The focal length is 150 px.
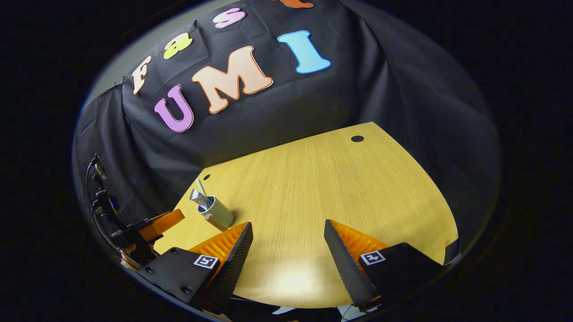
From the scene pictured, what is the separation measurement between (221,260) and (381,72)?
90.6 centimetres

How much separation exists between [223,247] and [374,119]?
32.73 inches

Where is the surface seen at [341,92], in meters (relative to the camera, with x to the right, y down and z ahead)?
(0.271, -0.403, 0.582)

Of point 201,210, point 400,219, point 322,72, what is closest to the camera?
point 400,219

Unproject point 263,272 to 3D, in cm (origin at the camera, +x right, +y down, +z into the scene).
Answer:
(-5.2, 27.7, 23.4)

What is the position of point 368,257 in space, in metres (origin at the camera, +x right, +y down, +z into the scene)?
(0.053, 0.068, 0.062)

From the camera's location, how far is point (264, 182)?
536 millimetres

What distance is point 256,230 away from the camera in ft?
1.170

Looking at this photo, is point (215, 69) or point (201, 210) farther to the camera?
point (215, 69)

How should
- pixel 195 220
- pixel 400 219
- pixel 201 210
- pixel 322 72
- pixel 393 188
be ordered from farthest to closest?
pixel 322 72, pixel 195 220, pixel 201 210, pixel 393 188, pixel 400 219

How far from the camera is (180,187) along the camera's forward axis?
803 mm

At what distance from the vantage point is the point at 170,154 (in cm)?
73.5

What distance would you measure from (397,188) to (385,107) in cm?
56.2

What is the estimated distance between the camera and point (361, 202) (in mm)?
302

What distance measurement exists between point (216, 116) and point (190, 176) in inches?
19.57

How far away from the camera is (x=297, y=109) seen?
0.657m

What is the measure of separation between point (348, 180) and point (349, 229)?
290 mm

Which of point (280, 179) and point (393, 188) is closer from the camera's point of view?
point (393, 188)

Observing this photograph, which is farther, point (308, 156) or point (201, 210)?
point (308, 156)

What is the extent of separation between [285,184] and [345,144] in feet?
0.972

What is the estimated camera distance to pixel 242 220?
0.404 m

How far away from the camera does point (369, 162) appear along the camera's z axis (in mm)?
401

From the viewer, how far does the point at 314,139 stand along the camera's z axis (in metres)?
0.684
